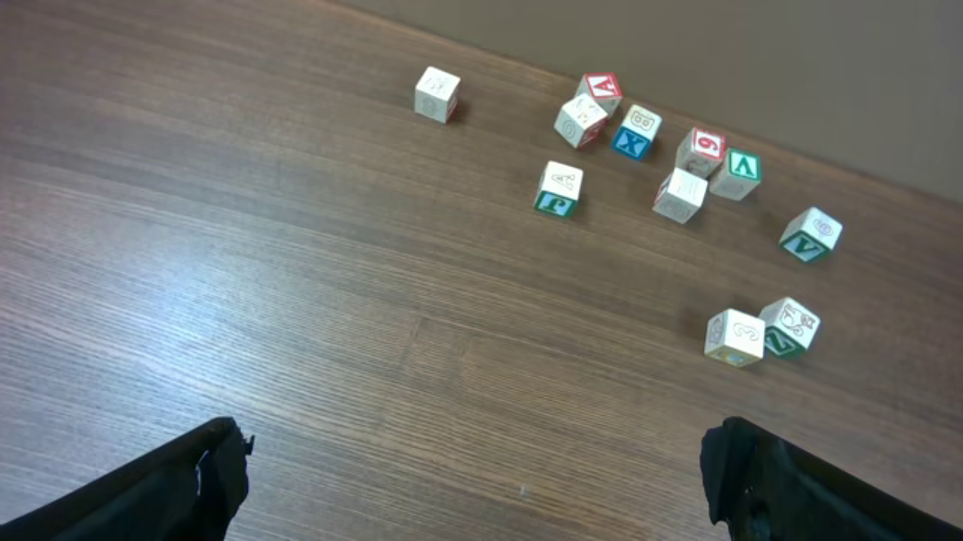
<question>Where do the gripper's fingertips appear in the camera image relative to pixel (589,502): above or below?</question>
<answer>Above.</answer>
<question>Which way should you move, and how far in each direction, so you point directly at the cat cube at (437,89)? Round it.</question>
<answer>Left: 4 cm; up: 3 cm.</answer>
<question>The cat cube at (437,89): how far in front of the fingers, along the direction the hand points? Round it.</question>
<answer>37 cm.</answer>
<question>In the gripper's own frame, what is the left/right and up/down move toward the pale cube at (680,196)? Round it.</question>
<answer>Right: 16 cm; down: 5 cm.</answer>
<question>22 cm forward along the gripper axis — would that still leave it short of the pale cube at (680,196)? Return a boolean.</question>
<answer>True</answer>
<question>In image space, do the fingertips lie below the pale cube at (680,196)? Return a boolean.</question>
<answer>True.</answer>
